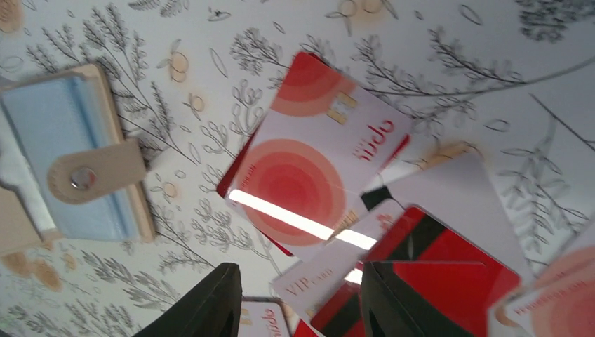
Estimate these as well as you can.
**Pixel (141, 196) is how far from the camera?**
Estimated at 17.5 cm.

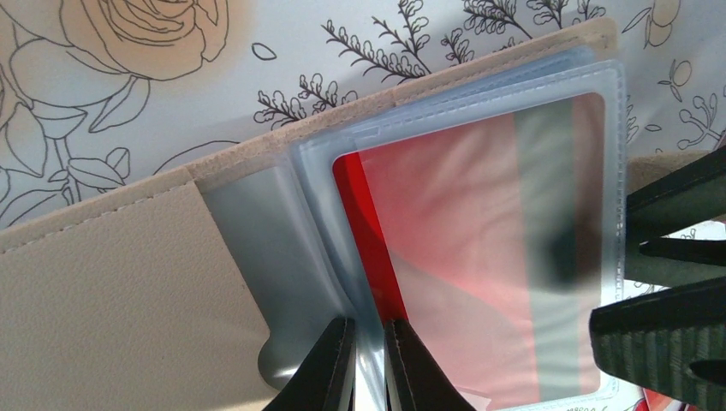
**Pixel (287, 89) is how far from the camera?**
Estimated at 7.4 cm.

